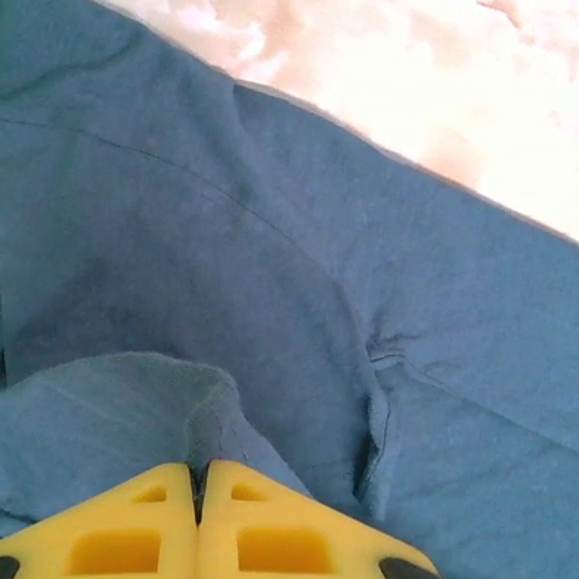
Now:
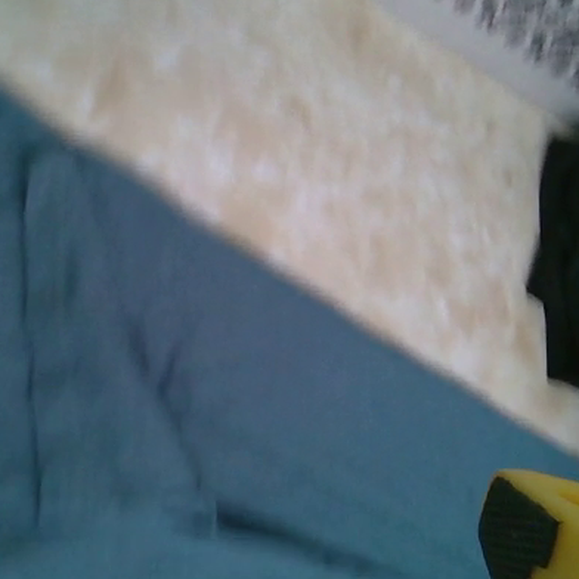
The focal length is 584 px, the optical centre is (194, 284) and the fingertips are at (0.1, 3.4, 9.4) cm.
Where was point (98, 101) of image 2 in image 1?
[267, 40]
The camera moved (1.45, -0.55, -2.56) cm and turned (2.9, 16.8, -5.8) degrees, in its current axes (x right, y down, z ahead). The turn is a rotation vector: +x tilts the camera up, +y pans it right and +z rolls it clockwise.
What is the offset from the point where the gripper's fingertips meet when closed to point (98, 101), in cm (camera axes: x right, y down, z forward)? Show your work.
In image 1: (267, 40)
Lens distortion: small
Without the rotation = (267, 40) rotated by (-2.9, -16.8, 5.8) degrees = (118, 74)
Disparity in y = 74 - 101 = -27 px
Pixels from centre = 74 - 284 = -210 px
Depth = (focal length × move down - pixels from centre × move ahead) / disparity = (584 × (-0.55) - (-210) × (-2.56)) / (-27) = (-321.2 - 537.6) / (-27) = -858.8 / (-27) = 31.8 cm
Right of the camera = (x - centre x) × depth / focal length = (98 - 194) × 31.8 / 584 = -5.2 cm
Down from the camera = (y - centre y) × depth / focal length = (101 - 284) × 31.8 / 584 = -10.0 cm
Offset = (right, down, depth) - fingertips = (-5.2, -10.0, 31.8) - (0.1, 3.4, 9.4) = (-5.3, -13.4, 22.4) cm
Between the fingers? no
